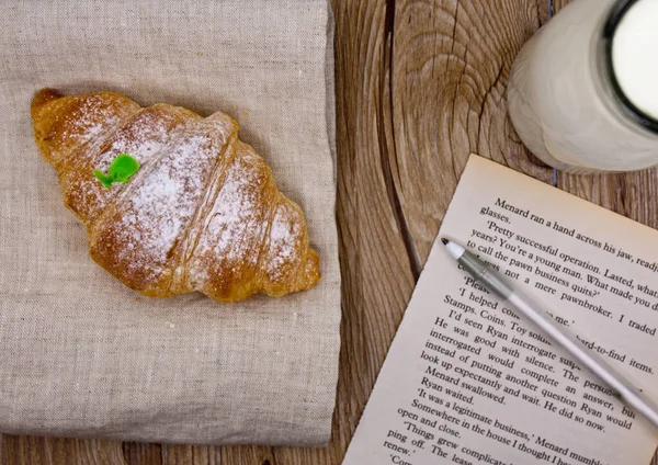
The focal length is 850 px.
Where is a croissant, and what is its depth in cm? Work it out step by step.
Location: (174, 199)
Opposite edges: (32, 109), (313, 284)
Size in pixels = √((313 − 32)² + (284 − 109)²) = 331 px
Real size ≈ 12.7 cm
Distance = focal length × real size / size in pixels = 850 × 12.7 / 331 = 32.6 cm
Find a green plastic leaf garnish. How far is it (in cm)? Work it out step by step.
Location: (118, 170)
Opposite edges: (99, 180), (137, 161)
Size in pixels = √((137 − 99)² + (180 − 161)²) = 42 px
Real size ≈ 1.6 cm
Distance = focal length × real size / size in pixels = 850 × 1.6 / 42 = 32.4 cm
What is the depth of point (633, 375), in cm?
35.8
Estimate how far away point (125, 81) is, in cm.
34.2
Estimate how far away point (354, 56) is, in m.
0.362
